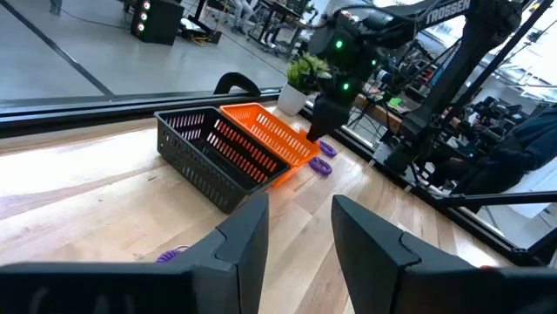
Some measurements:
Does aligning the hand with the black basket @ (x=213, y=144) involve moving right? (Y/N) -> N
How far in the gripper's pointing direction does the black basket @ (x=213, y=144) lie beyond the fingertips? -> Roughly 31.6 cm
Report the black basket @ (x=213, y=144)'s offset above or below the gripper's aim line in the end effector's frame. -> Down 6.9 cm
